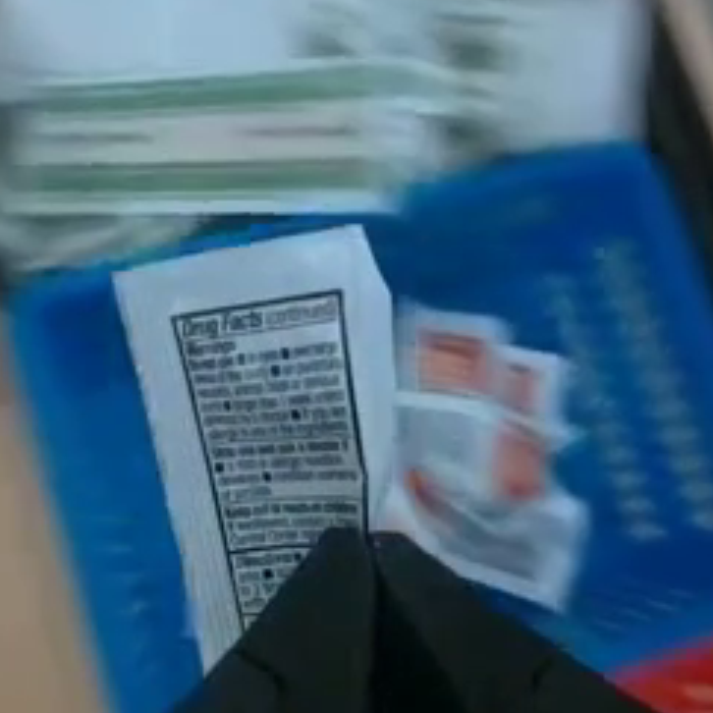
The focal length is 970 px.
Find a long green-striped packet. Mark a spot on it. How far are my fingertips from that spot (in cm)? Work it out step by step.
Where the fingertips would meet: at (368, 568), depth ≈ 10.9 cm
Long green-striped packet: at (278, 139), depth ≈ 21.3 cm
Ahead = object depth − fingertip depth = 21.3 − 10.9 = 10.4 cm
Right of the fingertips ≈ -1.0 cm
Down from the fingertips ≈ -7.7 cm
Straight-line distance = √(ahead² + right² + down²) = √(10.4² + (-1.0)² + (-7.7)²) = 13.0 cm
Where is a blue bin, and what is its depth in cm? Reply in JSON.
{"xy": [540, 240], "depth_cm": 25.0}
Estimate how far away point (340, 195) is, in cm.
20.9
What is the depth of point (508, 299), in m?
0.267
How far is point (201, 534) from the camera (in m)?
0.114
